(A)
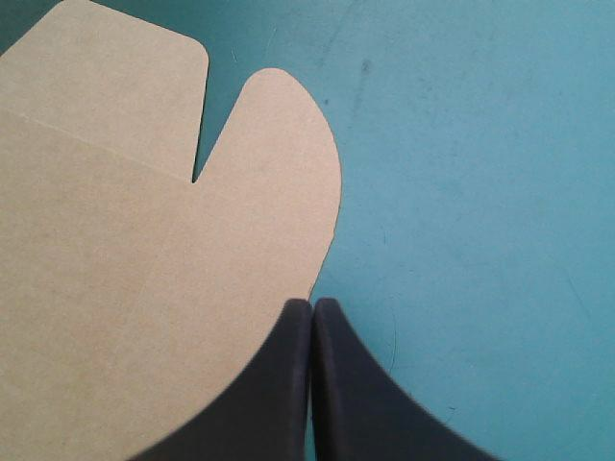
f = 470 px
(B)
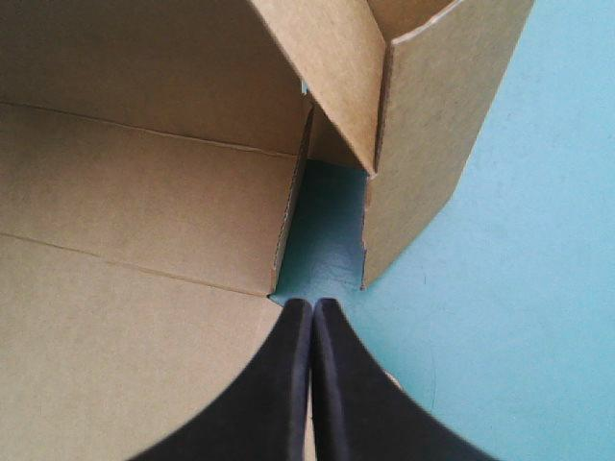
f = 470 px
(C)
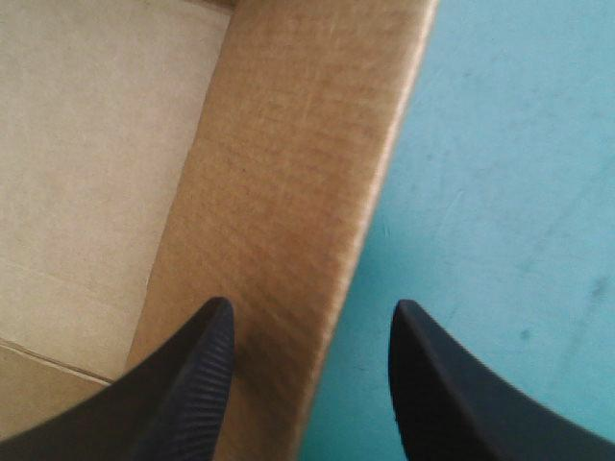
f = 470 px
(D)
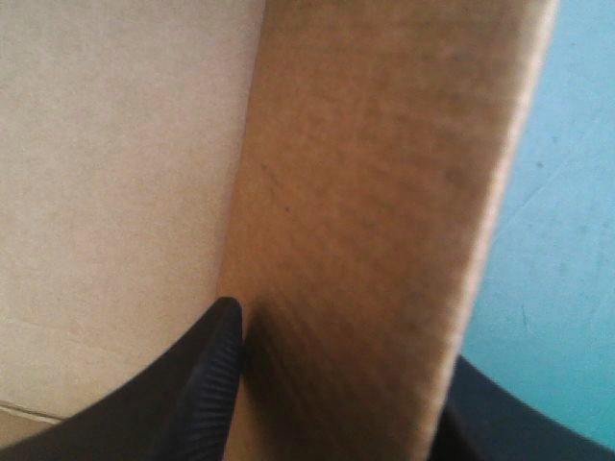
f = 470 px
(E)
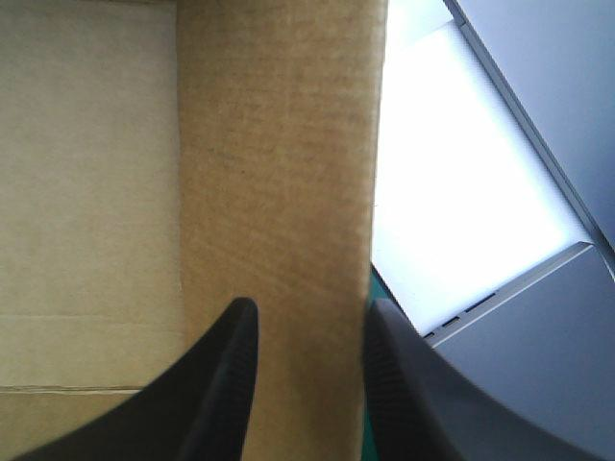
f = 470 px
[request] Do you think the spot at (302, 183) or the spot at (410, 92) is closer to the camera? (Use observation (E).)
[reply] The spot at (302, 183)
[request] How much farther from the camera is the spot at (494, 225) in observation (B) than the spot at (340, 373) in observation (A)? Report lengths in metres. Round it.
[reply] 0.22 m
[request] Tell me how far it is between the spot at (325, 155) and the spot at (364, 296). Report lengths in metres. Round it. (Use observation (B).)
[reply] 0.10 m
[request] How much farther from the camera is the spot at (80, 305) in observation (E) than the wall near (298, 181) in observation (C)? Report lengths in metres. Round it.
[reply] 0.11 m
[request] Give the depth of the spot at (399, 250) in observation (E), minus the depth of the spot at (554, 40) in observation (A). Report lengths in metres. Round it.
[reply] -0.05 m
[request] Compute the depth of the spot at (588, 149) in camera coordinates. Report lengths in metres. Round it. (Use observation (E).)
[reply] 0.26 m
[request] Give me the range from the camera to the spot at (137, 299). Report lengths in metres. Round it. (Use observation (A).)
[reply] 0.30 m
